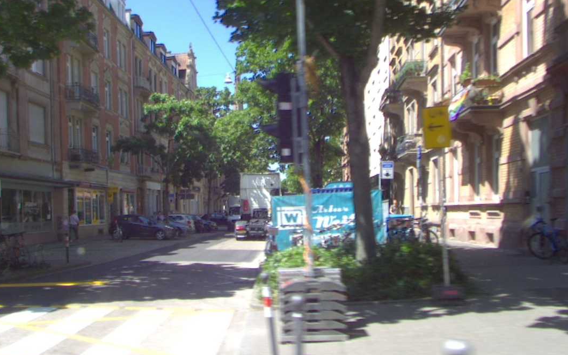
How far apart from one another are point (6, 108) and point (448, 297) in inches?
914

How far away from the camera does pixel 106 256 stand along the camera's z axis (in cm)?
1910

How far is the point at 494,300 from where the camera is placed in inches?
321

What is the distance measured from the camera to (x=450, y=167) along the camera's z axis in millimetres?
22728

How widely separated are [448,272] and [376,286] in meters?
3.14

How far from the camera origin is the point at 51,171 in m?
28.5

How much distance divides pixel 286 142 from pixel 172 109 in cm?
2536

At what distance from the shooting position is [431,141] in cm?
851

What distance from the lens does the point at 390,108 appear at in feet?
111

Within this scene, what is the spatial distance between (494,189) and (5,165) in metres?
21.0

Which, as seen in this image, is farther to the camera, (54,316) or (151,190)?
(151,190)

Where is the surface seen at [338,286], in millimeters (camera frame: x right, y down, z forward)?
(922, 1790, 8970)

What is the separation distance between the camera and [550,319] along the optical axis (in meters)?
6.74

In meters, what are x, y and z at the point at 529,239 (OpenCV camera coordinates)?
(5.90, 1.46, 13.15)

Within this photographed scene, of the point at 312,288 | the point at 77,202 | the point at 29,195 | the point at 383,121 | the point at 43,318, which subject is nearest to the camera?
the point at 312,288

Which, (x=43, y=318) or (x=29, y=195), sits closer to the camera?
(x=43, y=318)

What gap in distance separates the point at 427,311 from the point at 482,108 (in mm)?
10821

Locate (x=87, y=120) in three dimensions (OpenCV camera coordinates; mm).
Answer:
(-12888, -3601, 34059)

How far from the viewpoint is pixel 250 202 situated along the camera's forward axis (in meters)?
33.3

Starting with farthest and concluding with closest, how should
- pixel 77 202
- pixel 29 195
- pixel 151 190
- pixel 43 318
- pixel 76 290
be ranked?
pixel 151 190 > pixel 77 202 > pixel 29 195 > pixel 76 290 > pixel 43 318

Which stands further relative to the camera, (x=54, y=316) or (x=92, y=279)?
(x=92, y=279)

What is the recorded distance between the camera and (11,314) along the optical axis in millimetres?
8318

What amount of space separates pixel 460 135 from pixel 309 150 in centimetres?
1751
